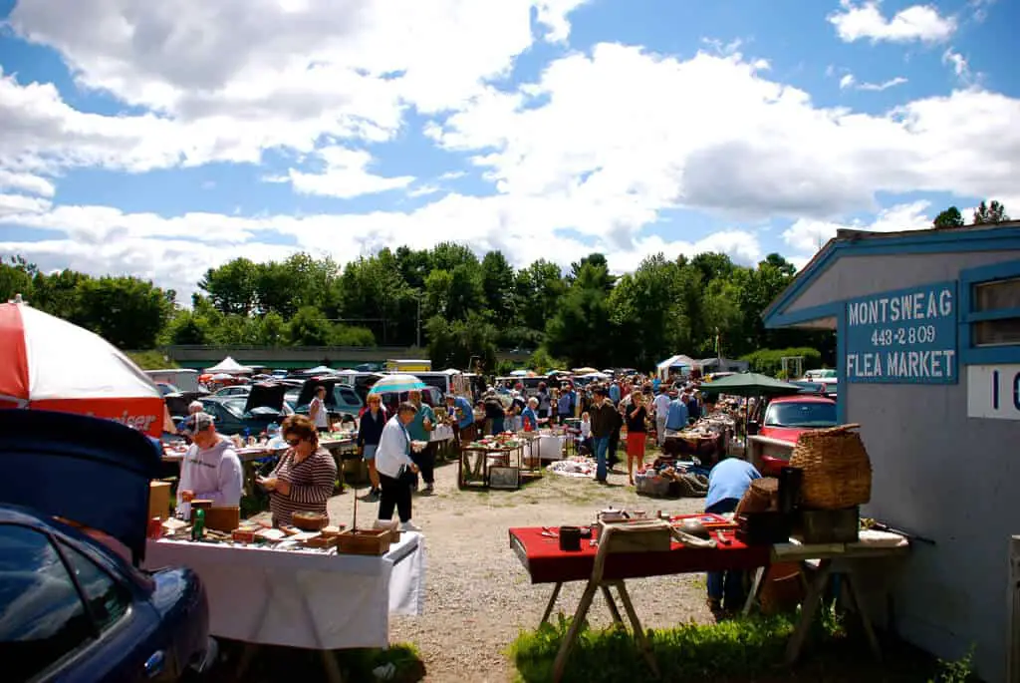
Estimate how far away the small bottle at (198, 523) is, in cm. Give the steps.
Edge pixels: (199, 507), (197, 540)
Actual size ≈ 25.0 cm
Size in pixels = sqrt((199 - 197)^2 + (540 - 507)^2) = 33 px
Focal length ≈ 760 px
Distance from the camera = focal length * actual size / size in pixels = 760 * 25.0 / 33 = 575.8 cm
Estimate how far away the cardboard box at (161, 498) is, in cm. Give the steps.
Edge pixels: (161, 480), (159, 518)
Actual size ≈ 29.9 cm
Size in pixels = sqrt((161 - 159)^2 + (518 - 480)^2) = 38 px
Distance from the camera = focal length * actual size / size in pixels = 760 * 29.9 / 38 = 598.0 cm
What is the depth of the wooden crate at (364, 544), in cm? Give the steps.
Edge pixels: (335, 542), (392, 542)
Actual size ≈ 38.1 cm
Size in pixels = 392 - 335 = 57 px
Distance from the camera = focal length * actual size / size in pixels = 760 * 38.1 / 57 = 508.0 cm
